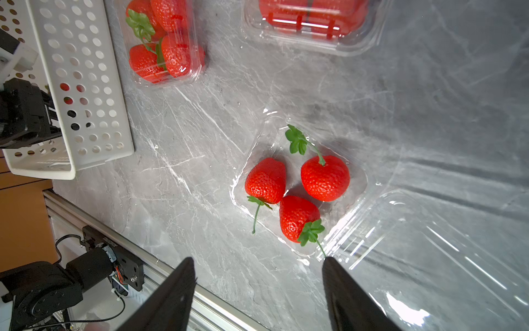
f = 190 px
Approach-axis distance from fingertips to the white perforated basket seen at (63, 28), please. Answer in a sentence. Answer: The remaining forward travel before the fingers are even with the white perforated basket seen at (63, 28) is 0.196 meters.
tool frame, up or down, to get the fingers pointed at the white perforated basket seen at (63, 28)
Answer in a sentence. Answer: In the gripper's own frame, the vertical direction toward the white perforated basket seen at (63, 28) is up.
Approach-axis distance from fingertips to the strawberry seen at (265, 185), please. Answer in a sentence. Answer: The remaining forward travel before the fingers are even with the strawberry seen at (265, 185) is 0.084 meters.
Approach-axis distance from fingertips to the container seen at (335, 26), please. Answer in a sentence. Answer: The remaining forward travel before the fingers are even with the container seen at (335, 26) is 0.085 meters.
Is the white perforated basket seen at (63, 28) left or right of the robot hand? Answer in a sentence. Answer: With the gripper as reference, the white perforated basket seen at (63, 28) sits to the left.
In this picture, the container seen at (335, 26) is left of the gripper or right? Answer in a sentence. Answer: In this image, the container seen at (335, 26) sits on the gripper's right.
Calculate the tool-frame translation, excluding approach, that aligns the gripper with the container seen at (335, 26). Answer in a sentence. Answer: Aligning the claw with the container seen at (335, 26) in the gripper's frame takes 0.049 meters to the right and 0.107 meters up.
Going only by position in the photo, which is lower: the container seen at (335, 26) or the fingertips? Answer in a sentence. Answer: In the photo, the fingertips appear lower than the container seen at (335, 26).
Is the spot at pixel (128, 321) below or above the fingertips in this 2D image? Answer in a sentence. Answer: The spot at pixel (128, 321) appears below the fingertips in the 2D image.
